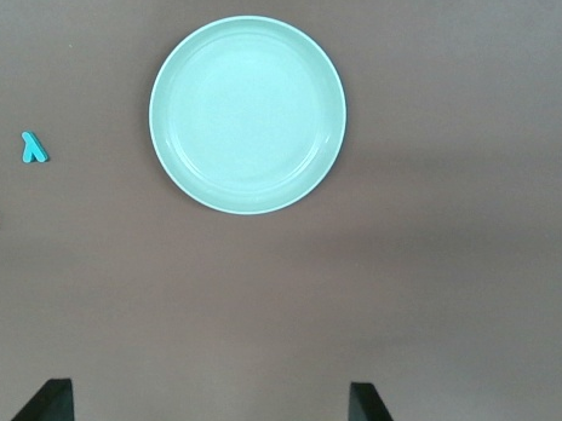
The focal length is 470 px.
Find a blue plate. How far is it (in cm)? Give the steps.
Pixel: (247, 105)
Edges: (247, 16), (247, 213)
Size in pixels = 213 - 16 = 197 px
Physical size ~ 19.8 cm
Depth = focal length * physical size / size in pixels = 470 * 19.8 / 197 = 47.2 cm
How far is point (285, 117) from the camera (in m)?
0.49
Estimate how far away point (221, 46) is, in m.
0.46
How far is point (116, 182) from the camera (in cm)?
51.5
